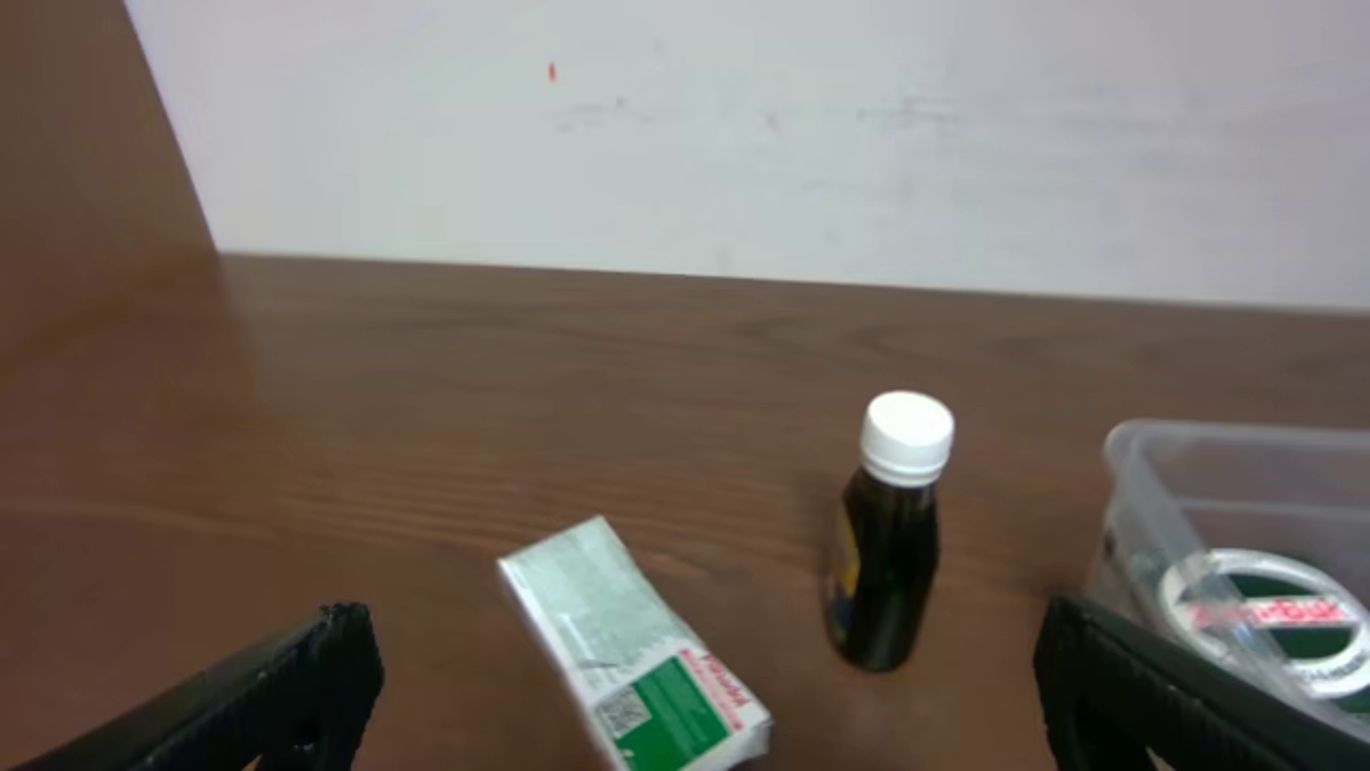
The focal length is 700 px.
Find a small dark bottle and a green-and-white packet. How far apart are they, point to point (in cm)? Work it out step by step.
Small dark bottle: at (883, 566), depth ~ 24.8 cm
Green-and-white packet: at (673, 714), depth ~ 23.0 cm
Difference across the image ~ 8.7 cm
Depth difference = 24.8 - 23.0 = 1.8 cm
Distance = sqrt(difference across the image**2 + depth difference**2) = sqrt(8.7**2 + 1.8**2) = 8.9 cm
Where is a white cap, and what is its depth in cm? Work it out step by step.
Position in the image: (910, 427)
Edge pixels: (897, 484), (915, 393)
Apparent span = sqrt((915 - 897)**2 + (484 - 393)**2) = 93 px
Real span ~ 3.2 cm
Distance = focal length * real span / apparent span = 700 * 3.2 / 93 = 24.1 cm
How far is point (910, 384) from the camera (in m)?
0.464
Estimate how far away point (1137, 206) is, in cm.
53.3
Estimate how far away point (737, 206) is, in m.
0.575
